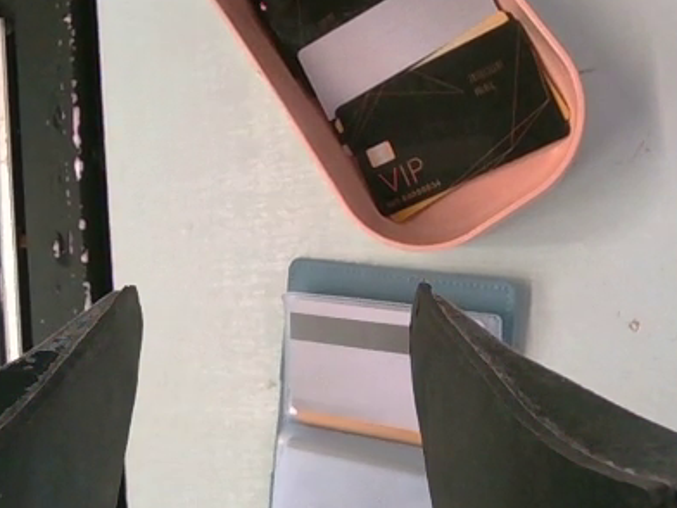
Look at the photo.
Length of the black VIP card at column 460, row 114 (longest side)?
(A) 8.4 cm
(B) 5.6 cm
A
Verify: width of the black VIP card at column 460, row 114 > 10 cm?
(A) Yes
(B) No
B
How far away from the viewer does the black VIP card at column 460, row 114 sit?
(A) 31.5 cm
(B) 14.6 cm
A
